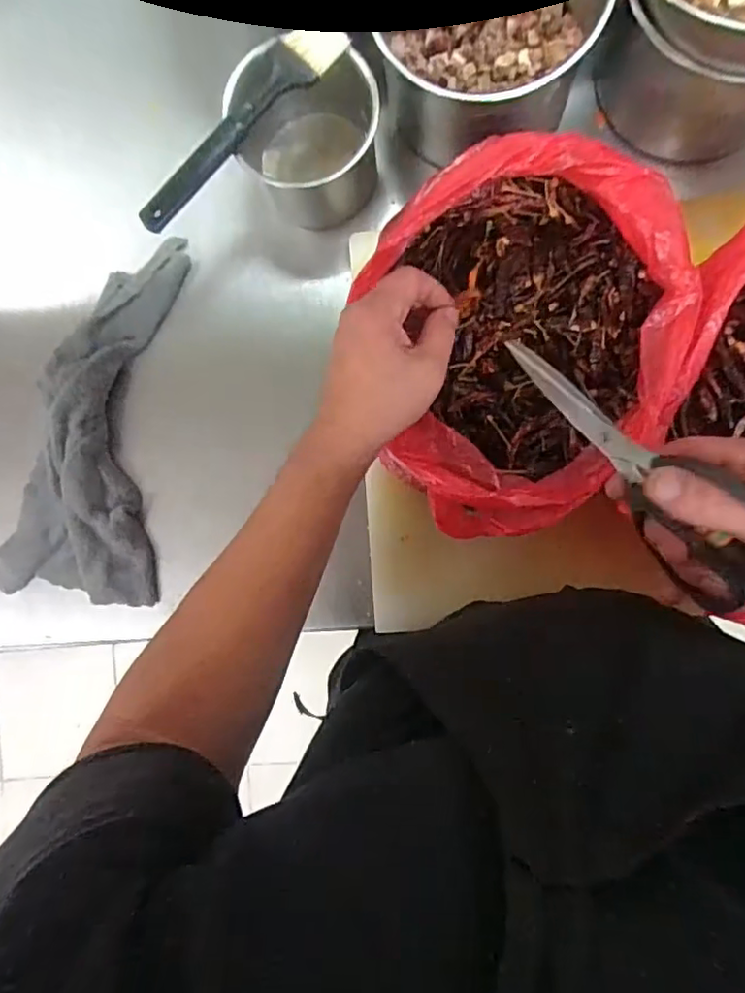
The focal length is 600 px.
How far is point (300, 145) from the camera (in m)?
0.459
